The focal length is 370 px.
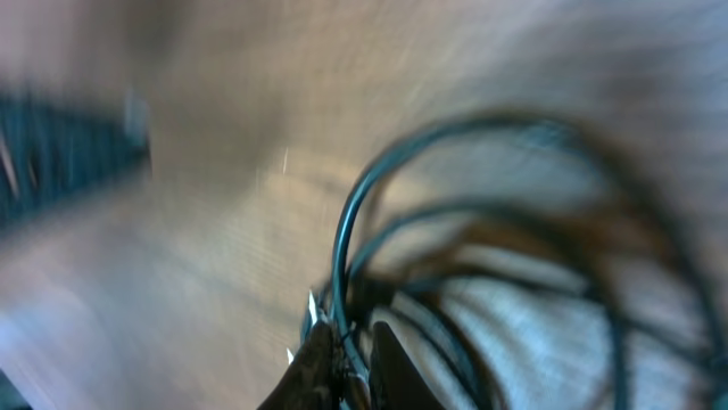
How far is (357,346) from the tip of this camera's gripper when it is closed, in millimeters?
57

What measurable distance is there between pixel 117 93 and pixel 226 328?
5.70 inches

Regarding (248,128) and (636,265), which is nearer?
(636,265)

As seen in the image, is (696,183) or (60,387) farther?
(60,387)

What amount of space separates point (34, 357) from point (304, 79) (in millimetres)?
522

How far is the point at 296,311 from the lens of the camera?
16.5 centimetres

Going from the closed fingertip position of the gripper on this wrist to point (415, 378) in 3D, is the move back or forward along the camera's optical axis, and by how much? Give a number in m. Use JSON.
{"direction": "back", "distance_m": 0.031}

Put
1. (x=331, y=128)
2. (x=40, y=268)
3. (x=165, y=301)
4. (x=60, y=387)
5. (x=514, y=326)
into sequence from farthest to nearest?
(x=60, y=387) → (x=40, y=268) → (x=165, y=301) → (x=331, y=128) → (x=514, y=326)

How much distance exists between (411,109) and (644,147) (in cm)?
6.1

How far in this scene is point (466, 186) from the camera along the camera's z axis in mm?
111

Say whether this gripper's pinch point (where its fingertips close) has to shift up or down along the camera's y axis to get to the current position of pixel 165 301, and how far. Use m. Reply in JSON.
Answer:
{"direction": "down", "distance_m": 0.026}

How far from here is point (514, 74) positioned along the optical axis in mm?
98

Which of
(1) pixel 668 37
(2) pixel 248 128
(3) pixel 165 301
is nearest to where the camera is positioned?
(1) pixel 668 37

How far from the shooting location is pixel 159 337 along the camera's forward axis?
0.244 metres

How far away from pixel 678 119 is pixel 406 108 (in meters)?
0.067

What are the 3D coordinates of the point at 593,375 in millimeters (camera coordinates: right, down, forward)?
(66, 49, 104)

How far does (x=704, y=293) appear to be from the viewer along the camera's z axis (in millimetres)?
86

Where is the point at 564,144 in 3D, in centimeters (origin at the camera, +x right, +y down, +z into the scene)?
(5.3, -1.5, 9.5)

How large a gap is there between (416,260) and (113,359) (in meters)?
0.301

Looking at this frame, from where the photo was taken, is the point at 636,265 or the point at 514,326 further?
the point at 514,326

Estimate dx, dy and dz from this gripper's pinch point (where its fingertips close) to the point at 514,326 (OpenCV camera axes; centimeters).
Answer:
(4.7, 0.3, 1.8)

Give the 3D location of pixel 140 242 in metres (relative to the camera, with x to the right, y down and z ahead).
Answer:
(-0.138, 0.024, 0.230)

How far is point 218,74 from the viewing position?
158mm

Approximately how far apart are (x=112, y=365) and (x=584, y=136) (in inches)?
14.52

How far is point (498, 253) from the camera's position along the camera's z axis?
111 mm

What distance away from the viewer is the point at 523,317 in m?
0.110

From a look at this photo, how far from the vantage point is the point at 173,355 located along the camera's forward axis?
0.786 ft
